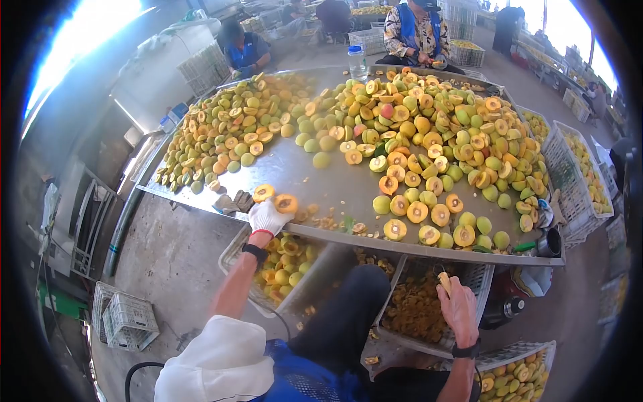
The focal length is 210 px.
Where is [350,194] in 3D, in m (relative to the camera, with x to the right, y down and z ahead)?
(0.075, -0.025, 0.664)

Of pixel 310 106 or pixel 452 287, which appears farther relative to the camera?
pixel 310 106

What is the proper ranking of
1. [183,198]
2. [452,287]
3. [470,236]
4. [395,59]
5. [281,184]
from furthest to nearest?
[395,59] → [183,198] → [281,184] → [470,236] → [452,287]

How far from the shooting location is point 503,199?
0.52 meters

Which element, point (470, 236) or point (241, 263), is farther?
point (470, 236)

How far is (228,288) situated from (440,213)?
0.59 m

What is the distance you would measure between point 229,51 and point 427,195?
2.17 m

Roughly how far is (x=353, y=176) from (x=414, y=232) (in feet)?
0.93

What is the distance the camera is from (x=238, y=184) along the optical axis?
796 mm

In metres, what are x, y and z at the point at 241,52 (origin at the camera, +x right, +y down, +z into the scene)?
(-0.785, -1.368, 1.380)

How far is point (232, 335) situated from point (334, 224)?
42.1 cm

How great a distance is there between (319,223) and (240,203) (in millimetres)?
314

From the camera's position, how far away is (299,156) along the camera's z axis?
0.80 metres

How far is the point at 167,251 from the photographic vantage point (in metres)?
1.18

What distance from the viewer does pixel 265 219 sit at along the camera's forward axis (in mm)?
516

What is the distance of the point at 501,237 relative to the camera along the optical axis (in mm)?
473

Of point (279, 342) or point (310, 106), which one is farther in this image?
point (310, 106)

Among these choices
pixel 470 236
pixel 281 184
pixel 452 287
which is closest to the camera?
pixel 452 287

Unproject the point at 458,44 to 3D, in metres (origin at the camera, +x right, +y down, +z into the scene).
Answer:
(2.046, -2.470, 1.991)

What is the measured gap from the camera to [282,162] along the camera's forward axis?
799 millimetres

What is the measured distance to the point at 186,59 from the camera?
1427 millimetres

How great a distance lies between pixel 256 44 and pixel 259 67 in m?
0.23

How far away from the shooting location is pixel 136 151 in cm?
251.0
